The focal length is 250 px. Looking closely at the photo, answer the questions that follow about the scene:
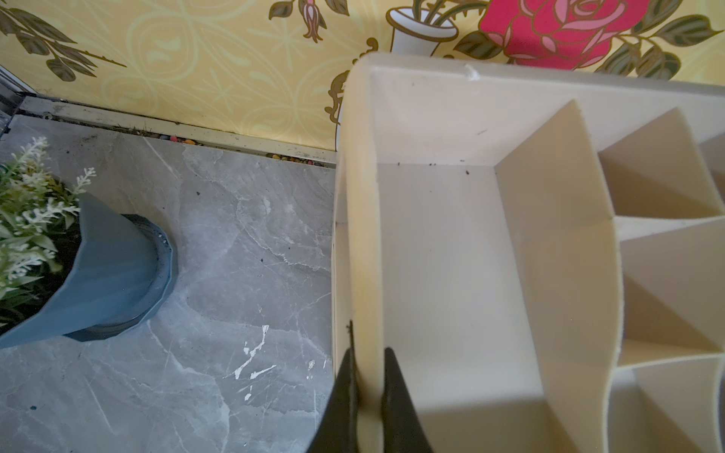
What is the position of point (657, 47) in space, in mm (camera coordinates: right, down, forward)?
(259, -142, 223)

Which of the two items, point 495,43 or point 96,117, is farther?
point 96,117

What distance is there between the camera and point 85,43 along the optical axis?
271 mm

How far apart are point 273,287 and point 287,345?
0.069 m

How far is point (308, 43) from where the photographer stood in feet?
0.811

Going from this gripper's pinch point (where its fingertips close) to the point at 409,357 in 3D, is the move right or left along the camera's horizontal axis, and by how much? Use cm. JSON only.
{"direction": "right", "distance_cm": 2.8}

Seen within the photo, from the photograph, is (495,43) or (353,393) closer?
(353,393)

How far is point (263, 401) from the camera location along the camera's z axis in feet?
0.952

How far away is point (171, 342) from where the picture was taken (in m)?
0.292

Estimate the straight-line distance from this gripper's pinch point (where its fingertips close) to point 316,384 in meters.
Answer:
0.254

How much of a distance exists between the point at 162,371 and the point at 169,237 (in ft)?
0.475

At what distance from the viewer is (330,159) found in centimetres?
40.0

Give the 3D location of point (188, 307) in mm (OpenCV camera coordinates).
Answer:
(-212, 99, 304)

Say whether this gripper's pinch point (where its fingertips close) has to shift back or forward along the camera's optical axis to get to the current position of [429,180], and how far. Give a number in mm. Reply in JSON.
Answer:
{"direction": "forward", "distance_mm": 87}

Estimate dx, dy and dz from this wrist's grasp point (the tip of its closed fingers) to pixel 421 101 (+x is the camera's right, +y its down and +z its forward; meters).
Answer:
(0.027, -0.104, 0.026)

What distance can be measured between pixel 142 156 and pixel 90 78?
0.324ft

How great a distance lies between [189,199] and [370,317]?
355 millimetres

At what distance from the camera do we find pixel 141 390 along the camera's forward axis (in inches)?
10.86

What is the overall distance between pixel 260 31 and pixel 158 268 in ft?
0.897

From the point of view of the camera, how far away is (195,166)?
0.353 meters

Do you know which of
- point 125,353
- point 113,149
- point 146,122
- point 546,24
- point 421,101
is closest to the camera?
point 421,101

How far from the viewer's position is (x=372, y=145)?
0.093 m

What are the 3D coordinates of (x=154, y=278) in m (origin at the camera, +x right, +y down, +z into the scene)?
(-0.249, 0.066, 0.299)

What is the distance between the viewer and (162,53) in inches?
10.77

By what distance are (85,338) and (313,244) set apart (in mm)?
251

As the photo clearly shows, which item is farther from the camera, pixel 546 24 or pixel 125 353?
pixel 125 353

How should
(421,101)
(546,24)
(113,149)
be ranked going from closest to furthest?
1. (421,101)
2. (546,24)
3. (113,149)
